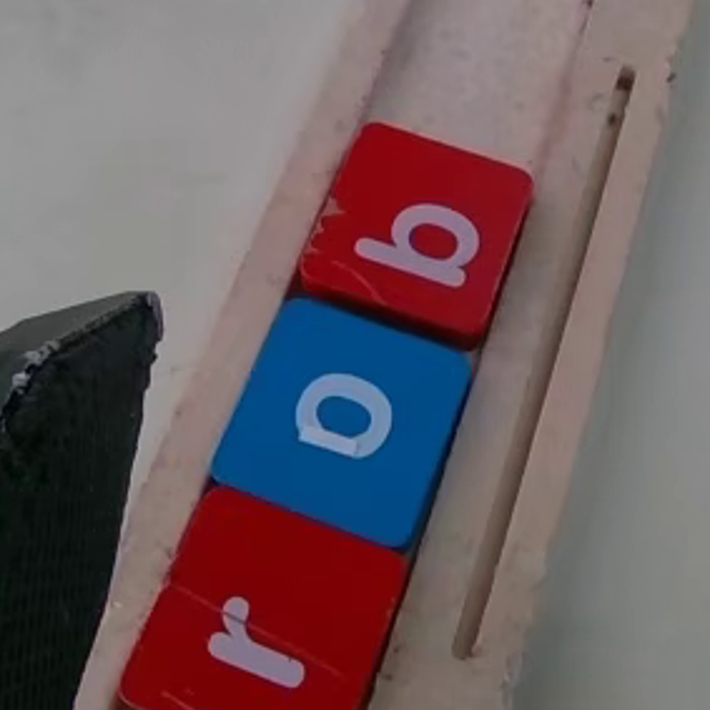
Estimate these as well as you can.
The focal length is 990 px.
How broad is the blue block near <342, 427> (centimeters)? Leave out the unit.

3.1

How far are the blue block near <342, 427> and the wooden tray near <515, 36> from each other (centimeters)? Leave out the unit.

8.3

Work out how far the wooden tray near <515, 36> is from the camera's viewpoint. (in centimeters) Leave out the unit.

18.4

